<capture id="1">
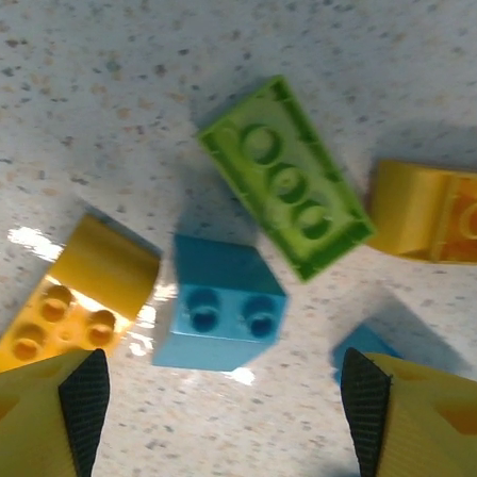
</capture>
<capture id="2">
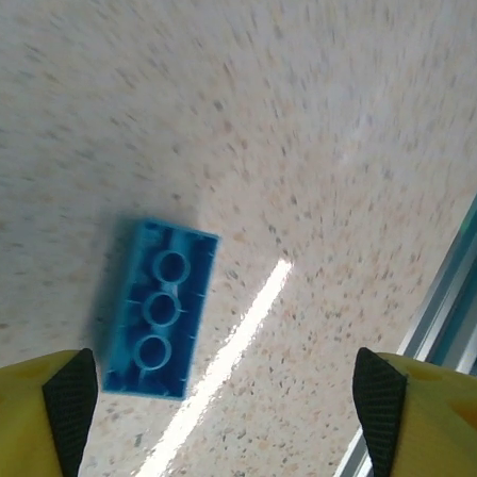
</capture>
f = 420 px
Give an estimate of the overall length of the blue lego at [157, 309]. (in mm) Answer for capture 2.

64 mm

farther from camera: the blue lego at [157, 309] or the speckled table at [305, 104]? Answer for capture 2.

the speckled table

